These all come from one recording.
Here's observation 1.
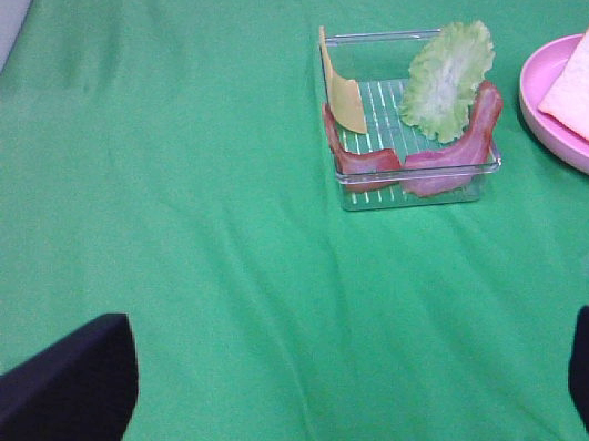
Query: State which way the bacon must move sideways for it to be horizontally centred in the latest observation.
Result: Left
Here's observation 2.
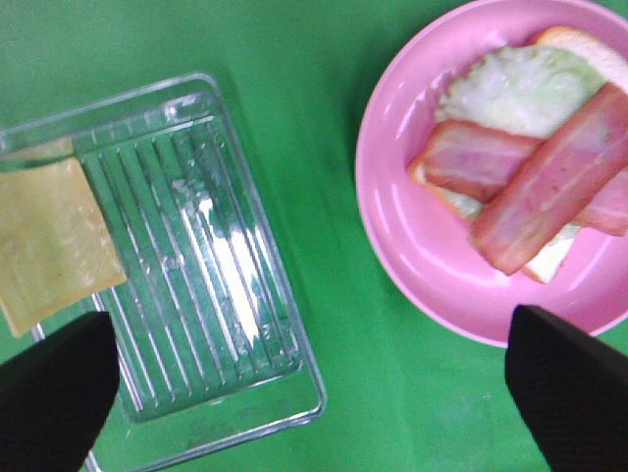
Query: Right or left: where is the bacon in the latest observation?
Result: Right
